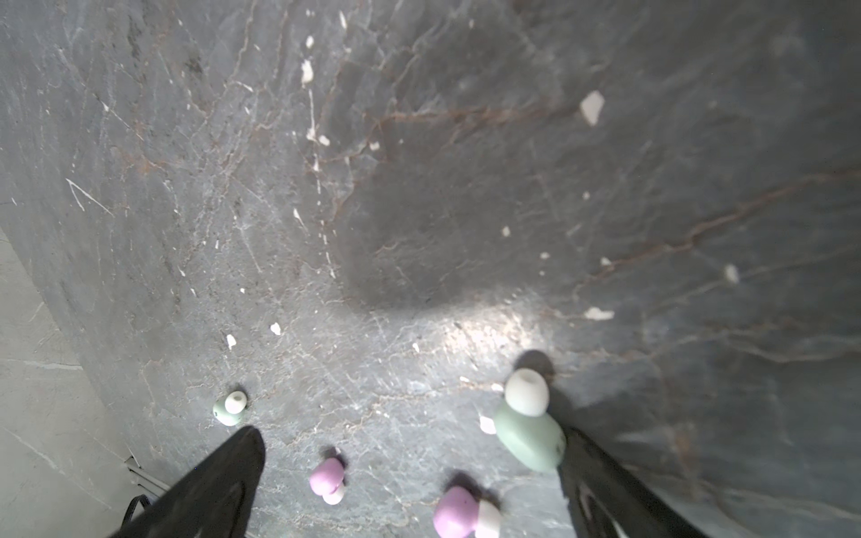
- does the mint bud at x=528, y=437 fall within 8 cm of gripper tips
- yes
